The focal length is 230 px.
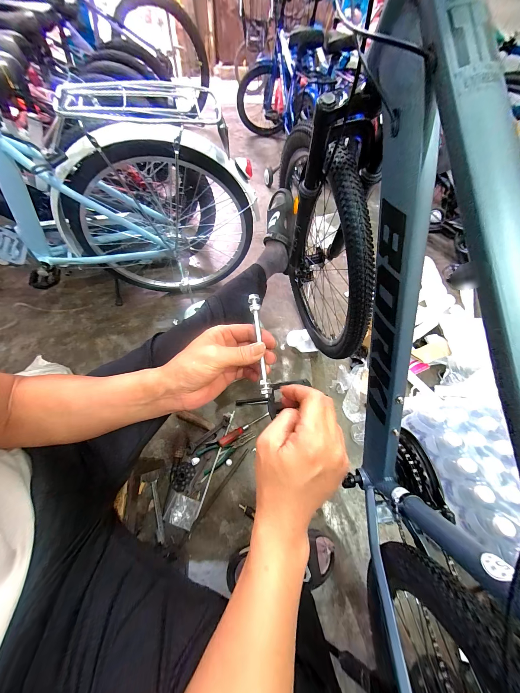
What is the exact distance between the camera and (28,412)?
28.1 centimetres

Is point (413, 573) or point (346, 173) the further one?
point (346, 173)

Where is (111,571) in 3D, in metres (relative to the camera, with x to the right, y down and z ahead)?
(-0.190, 0.288, 0.300)

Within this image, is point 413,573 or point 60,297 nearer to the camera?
point 413,573

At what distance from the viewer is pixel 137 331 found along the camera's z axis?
37.26 inches

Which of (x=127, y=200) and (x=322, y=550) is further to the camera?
(x=127, y=200)

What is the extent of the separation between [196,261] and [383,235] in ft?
3.453

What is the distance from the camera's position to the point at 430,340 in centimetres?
95.2

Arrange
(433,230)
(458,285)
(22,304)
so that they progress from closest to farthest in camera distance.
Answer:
1. (22,304)
2. (458,285)
3. (433,230)

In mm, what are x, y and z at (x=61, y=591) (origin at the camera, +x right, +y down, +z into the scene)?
(-231, 286, 273)

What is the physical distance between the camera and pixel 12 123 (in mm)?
756

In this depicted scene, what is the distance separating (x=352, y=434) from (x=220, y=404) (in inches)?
18.61

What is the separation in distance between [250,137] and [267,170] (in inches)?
31.68

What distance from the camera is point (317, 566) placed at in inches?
23.63

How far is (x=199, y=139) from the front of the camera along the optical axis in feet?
1.891

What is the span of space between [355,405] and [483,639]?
0.629m

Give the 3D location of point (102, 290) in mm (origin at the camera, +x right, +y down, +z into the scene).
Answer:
(-697, -247, 1036)

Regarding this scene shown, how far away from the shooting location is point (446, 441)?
62.4 cm

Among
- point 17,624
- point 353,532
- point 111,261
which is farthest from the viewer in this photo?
point 111,261

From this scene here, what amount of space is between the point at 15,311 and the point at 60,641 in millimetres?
1159

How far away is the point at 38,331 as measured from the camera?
93.6 centimetres

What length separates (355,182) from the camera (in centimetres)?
42.9

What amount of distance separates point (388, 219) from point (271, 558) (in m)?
0.376
